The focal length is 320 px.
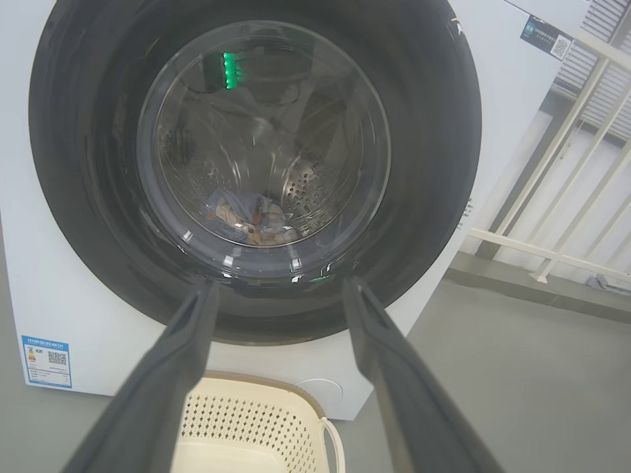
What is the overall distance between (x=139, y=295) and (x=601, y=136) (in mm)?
1639

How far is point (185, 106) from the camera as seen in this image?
0.339 metres

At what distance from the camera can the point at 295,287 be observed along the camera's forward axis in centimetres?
42.2

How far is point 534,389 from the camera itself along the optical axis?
907 mm

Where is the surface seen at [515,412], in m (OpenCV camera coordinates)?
(0.481, 0.426, 0.798)

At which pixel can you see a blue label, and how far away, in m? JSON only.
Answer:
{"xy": [46, 362], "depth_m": 0.437}

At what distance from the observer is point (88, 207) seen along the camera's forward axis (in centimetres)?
32.1

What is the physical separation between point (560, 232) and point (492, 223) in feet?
1.055

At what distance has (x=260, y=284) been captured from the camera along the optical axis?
1.366 feet

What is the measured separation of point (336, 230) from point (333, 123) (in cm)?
13.9

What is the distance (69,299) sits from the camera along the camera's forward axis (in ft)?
1.291

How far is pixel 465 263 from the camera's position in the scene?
4.695 feet

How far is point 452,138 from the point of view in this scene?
34.7 cm

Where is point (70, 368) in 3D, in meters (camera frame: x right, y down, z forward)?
(-0.370, 0.200, 0.448)

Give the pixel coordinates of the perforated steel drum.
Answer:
[302, 191]

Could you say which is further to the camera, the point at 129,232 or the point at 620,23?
the point at 620,23

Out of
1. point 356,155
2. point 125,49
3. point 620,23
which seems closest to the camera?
point 125,49

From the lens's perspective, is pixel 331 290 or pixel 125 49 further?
pixel 331 290

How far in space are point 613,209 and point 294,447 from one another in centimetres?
168.0
